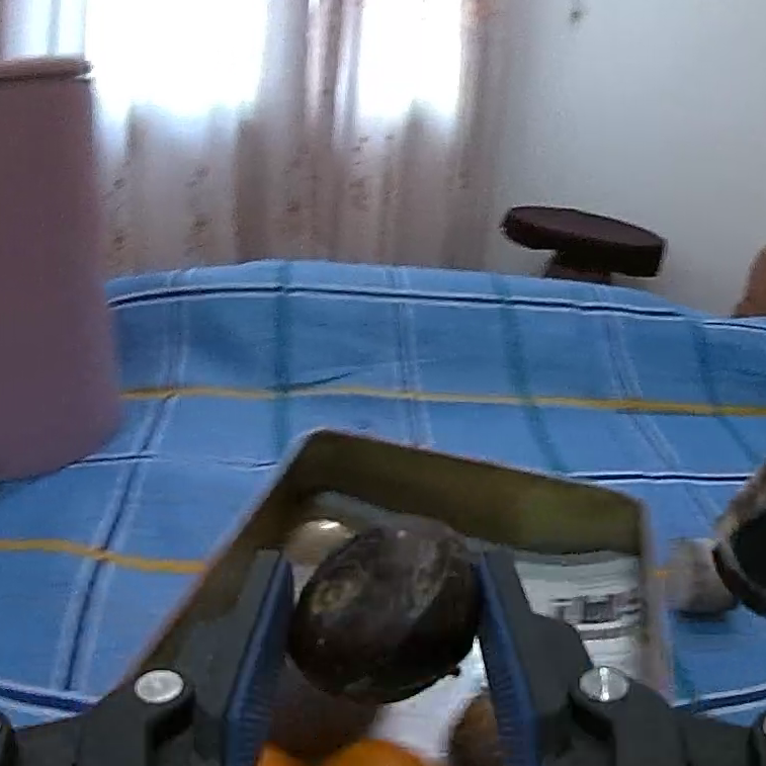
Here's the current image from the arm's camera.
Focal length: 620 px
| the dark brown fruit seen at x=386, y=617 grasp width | 0.037 meters |
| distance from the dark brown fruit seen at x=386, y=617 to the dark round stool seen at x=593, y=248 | 2.083 meters |
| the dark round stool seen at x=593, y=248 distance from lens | 1.965 meters |
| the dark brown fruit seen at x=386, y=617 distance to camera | 0.100 meters |
